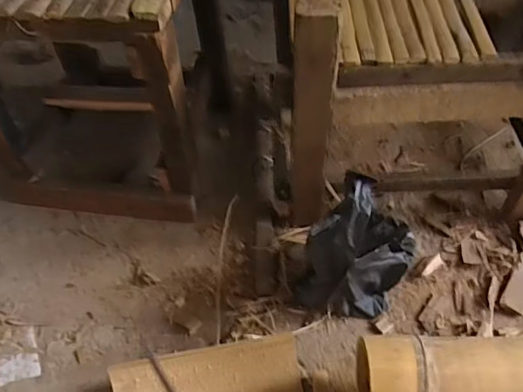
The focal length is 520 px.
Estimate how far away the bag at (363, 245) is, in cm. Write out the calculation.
Opposite edges: (375, 179), (302, 306)
Real span ≈ 21.7 cm
Span in the image = sqrt((375 - 302)^2 + (306 - 179)^2) = 146 px
Depth = focal length * real span / span in the image = 520 * 21.7 / 146 = 77.3 cm
